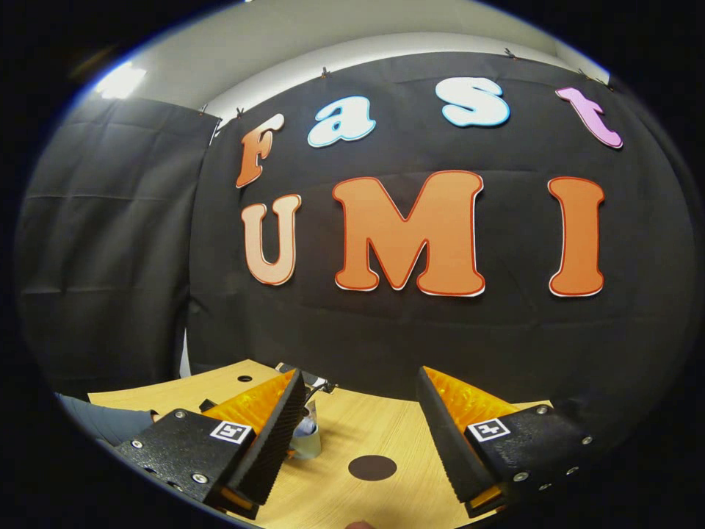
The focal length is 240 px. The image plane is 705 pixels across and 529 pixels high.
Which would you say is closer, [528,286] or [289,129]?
[528,286]

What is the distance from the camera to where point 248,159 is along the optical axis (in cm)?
79.8

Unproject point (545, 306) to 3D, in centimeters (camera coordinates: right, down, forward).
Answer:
(39.6, 9.4, 35.7)

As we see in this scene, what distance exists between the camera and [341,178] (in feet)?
1.890

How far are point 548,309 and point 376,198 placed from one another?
0.478m

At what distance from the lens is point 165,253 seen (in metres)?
0.731

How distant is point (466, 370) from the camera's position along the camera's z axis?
1.463ft

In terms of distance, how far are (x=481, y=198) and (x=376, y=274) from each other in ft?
0.982

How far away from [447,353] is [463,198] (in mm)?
386

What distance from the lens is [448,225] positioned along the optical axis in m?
0.448

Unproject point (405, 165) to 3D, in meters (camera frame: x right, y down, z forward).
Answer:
(0.121, -0.260, 0.494)

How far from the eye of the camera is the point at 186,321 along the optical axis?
0.817 meters

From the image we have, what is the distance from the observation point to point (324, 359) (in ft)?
2.069

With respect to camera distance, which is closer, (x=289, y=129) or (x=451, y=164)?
(x=451, y=164)

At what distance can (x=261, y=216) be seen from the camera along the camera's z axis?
0.731 m

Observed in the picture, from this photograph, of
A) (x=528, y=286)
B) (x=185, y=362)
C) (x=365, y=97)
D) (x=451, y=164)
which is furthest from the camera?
(x=185, y=362)

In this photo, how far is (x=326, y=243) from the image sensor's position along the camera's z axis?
59.7cm

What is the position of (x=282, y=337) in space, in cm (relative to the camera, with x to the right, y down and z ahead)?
(-22.8, 26.6, 70.7)

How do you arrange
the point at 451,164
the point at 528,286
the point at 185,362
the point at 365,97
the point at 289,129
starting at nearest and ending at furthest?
1. the point at 528,286
2. the point at 451,164
3. the point at 365,97
4. the point at 289,129
5. the point at 185,362

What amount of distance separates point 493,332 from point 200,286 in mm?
1015

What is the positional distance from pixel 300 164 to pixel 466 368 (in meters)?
0.772

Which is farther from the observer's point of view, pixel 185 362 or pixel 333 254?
pixel 185 362

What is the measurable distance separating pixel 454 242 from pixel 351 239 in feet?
0.775
